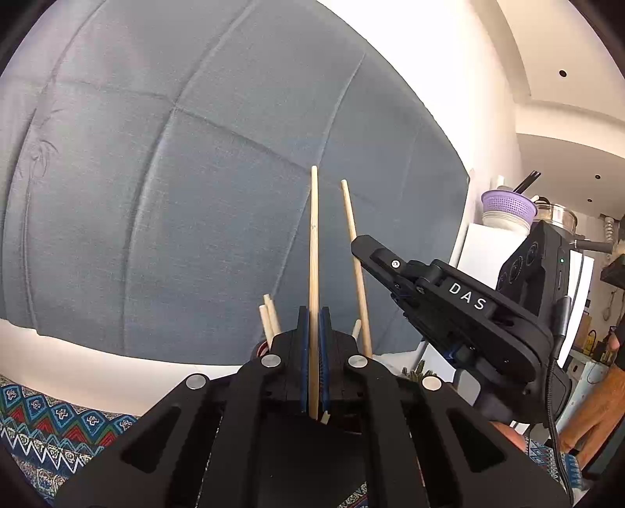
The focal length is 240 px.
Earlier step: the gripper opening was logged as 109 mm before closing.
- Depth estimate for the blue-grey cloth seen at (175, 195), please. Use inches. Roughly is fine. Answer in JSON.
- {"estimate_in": 9}
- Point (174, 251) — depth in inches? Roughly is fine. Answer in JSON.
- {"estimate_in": 9}
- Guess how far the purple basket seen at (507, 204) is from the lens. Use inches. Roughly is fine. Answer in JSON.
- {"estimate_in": 23}
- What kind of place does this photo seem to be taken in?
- It is an indoor room with white walls and a patterned cloth on the surface below.
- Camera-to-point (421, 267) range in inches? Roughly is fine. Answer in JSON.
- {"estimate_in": 5}
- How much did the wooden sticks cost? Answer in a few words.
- Can't tell from the photo.
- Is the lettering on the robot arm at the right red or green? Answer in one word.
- White
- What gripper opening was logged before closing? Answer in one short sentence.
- The logged gripper opening was 109 mm.
